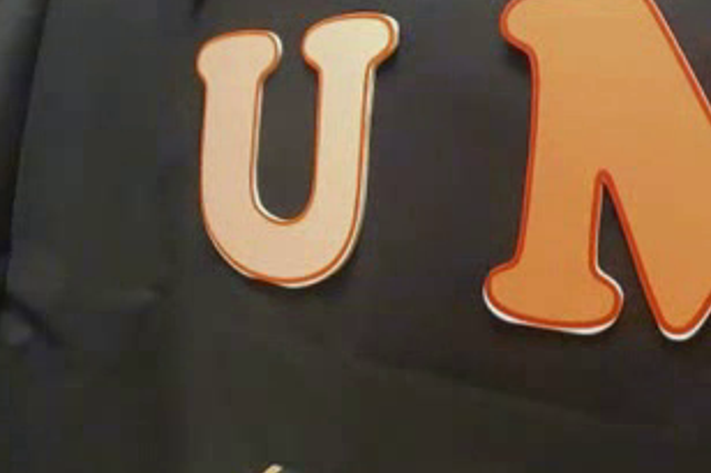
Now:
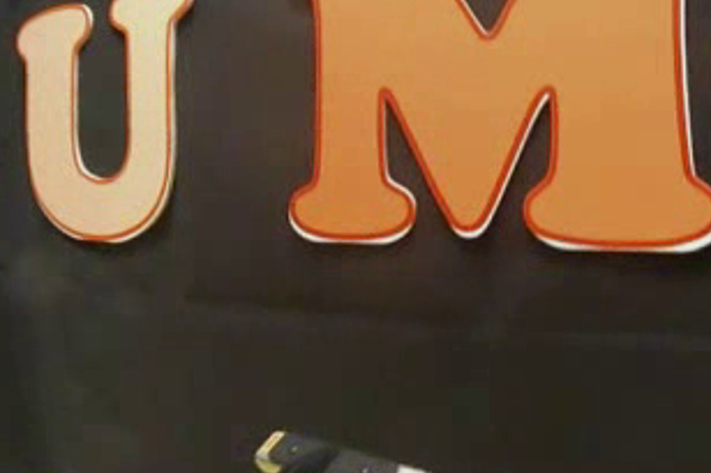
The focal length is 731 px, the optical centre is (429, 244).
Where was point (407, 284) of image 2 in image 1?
[599, 376]
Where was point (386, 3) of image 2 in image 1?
[613, 77]
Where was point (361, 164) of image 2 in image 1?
[569, 249]
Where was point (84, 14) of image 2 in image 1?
[272, 43]
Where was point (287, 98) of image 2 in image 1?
[495, 164]
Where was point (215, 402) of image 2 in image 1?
[374, 464]
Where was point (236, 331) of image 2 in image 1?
[409, 398]
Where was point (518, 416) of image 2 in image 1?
out of view
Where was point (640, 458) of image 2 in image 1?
out of view
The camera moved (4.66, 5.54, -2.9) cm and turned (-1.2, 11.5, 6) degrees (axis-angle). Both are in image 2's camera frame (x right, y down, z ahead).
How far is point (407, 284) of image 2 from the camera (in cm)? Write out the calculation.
Match in image 1: (599, 376)
Lens distortion: too large to triangulate
Depth ≈ 55.0 cm
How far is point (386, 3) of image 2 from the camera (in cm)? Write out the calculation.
Match in image 1: (613, 77)
Lens distortion: too large to triangulate
Depth ≈ 52.6 cm
